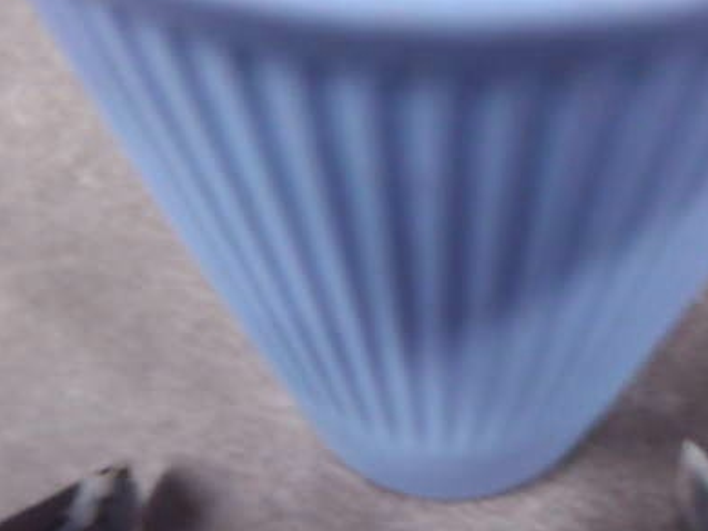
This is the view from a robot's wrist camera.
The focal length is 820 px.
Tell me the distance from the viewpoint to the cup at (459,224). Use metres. 0.052 metres
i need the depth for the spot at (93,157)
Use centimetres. 18.4 centimetres
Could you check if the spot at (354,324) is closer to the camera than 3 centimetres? no
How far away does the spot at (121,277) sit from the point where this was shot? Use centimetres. 16.5 centimetres
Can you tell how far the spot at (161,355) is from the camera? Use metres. 0.154 metres
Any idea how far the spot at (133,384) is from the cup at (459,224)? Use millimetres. 112 millimetres
